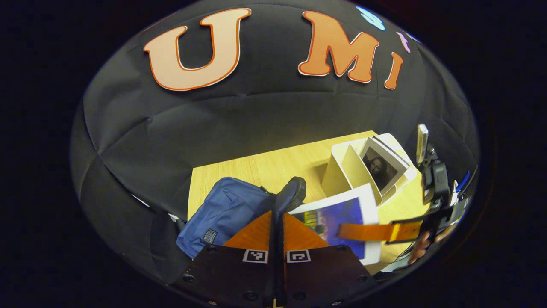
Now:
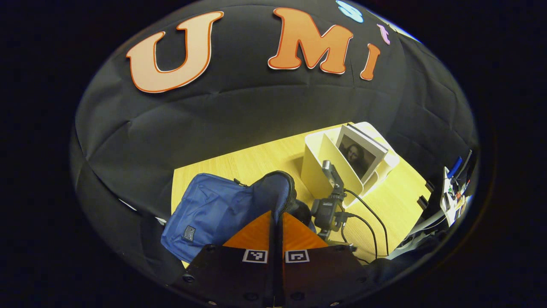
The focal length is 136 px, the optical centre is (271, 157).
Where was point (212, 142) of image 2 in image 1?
[235, 144]
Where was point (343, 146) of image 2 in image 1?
[367, 158]
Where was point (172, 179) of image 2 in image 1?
[190, 178]
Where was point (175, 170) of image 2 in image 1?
[194, 169]
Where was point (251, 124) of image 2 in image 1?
[277, 128]
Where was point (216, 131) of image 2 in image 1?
[241, 133]
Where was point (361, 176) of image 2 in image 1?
[381, 188]
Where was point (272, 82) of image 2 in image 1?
[300, 87]
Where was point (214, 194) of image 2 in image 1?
[239, 200]
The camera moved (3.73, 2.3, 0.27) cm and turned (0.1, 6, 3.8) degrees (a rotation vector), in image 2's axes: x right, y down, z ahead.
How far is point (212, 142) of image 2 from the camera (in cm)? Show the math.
In image 1: (235, 144)
Lens distortion: small
With the camera's turn undone = (235, 144) rotated by (-0.1, -6, -3.8) degrees = (218, 147)
Disparity in x = 218 − 212 = 6 px, too small to triangulate
Estimated depth ≈ 54.3 cm
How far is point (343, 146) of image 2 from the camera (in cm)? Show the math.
In image 1: (367, 158)
Lens distortion: too large to triangulate
Estimated depth ≈ 39.7 cm
